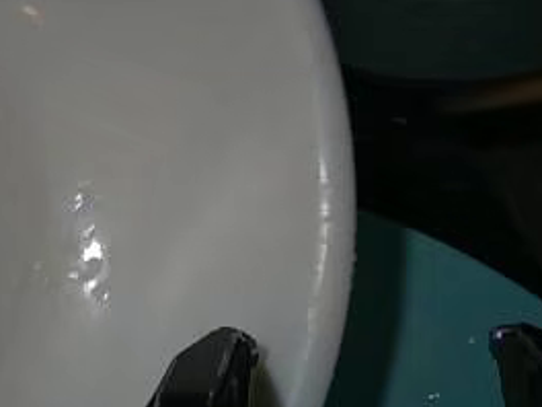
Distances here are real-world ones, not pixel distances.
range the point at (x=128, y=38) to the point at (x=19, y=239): 3.6 centimetres.
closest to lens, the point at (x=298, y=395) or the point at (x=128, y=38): The point at (x=298, y=395).
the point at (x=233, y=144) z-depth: 12.1 centimetres.
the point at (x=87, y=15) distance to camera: 13.3 centimetres.
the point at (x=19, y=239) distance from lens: 13.3 centimetres.
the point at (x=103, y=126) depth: 13.3 centimetres.
